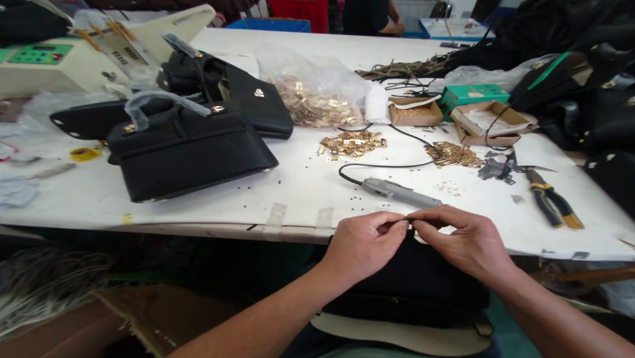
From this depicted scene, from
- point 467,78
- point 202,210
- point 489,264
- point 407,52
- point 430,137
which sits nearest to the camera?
point 489,264

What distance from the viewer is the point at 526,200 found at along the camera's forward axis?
362mm

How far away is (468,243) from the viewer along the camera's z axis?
0.655 ft

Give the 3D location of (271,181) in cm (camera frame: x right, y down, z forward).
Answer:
(-9.6, 0.9, 49.3)

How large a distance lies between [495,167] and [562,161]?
0.634 feet

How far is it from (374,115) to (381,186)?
322 millimetres

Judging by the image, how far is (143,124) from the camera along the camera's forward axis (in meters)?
0.444

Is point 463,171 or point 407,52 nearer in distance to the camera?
point 463,171

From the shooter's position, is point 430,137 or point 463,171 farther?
point 430,137

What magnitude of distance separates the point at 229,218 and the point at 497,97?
76.6 centimetres

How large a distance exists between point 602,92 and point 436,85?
0.425m

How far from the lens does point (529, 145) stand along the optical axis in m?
0.462

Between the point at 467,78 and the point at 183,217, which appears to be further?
the point at 467,78

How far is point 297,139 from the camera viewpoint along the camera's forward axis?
0.598 metres

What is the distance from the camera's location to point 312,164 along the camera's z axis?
0.516 meters

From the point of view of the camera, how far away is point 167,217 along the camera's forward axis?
1.508 feet

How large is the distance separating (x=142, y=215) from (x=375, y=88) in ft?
2.293

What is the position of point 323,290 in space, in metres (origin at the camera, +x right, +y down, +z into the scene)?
(0.008, 0.154, 0.213)

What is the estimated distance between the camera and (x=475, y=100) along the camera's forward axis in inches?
19.49

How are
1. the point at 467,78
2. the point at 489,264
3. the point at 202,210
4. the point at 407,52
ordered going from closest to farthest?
the point at 489,264
the point at 202,210
the point at 467,78
the point at 407,52

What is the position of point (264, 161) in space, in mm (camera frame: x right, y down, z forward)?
(-102, -45, 454)

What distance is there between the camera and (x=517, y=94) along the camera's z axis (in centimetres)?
48.6

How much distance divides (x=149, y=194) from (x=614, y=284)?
4.496 ft
